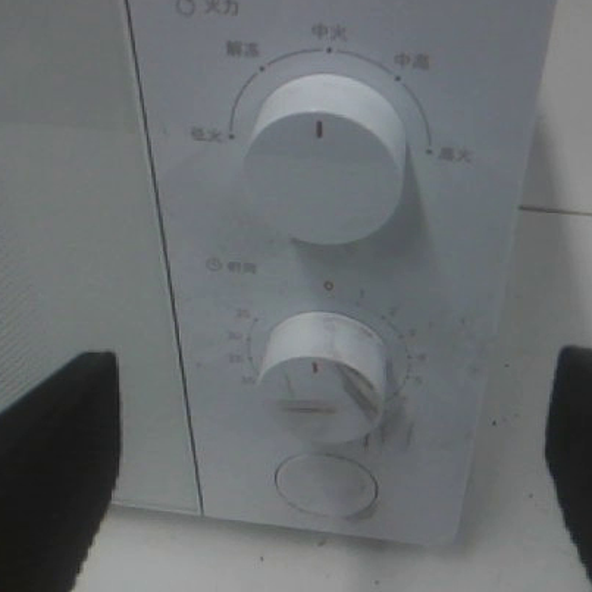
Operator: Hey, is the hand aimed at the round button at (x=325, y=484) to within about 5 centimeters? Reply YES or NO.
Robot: NO
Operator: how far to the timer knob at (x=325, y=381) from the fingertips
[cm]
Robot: roughly 8.1 centimeters
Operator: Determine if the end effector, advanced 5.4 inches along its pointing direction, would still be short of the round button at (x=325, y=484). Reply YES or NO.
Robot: NO
